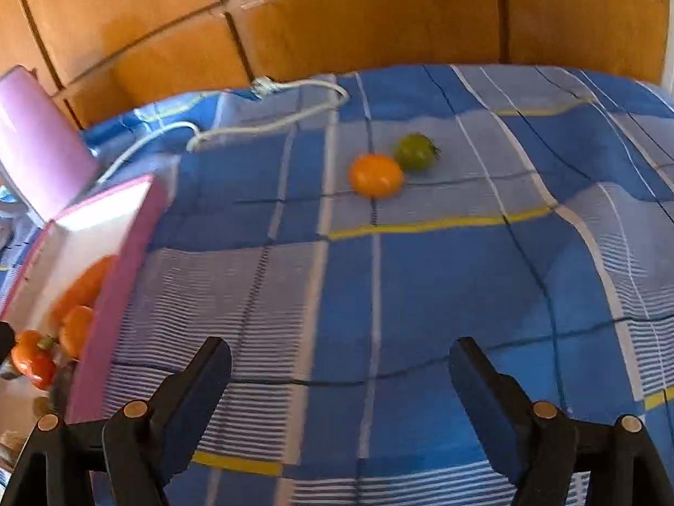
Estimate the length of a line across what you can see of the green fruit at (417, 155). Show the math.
True span ≈ 3.2 cm
Edges: (402, 137), (428, 168)
Apparent span = √((428 − 402)² + (168 − 137)²) = 40 px
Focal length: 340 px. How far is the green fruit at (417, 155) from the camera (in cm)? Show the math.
Depth = focal length × true span / apparent span = 340 × 3.2 / 40 = 27.2 cm
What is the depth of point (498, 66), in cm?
39.0
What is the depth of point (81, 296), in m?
0.212
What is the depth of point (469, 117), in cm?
30.9
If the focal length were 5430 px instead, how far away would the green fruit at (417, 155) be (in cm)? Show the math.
Depth = focal length × true span / apparent span = 5430 × 3.2 / 40 = 434.4 cm
